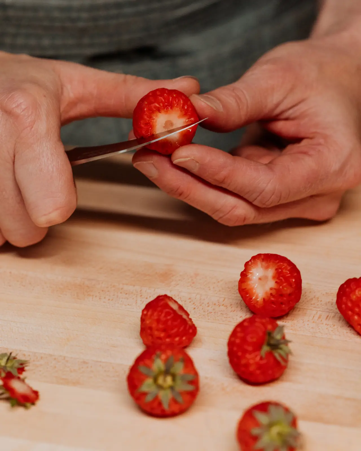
Depth estimate for the red strawberry @ (163,380), please. Report lengths in cm. -> 33.4 cm
Quick one: is the red strawberry @ (163,380) under 6.1 cm wide? Return a boolean. -> True
Need depth of the knife from the camera. Report lengths in cm. -> 42.2 cm
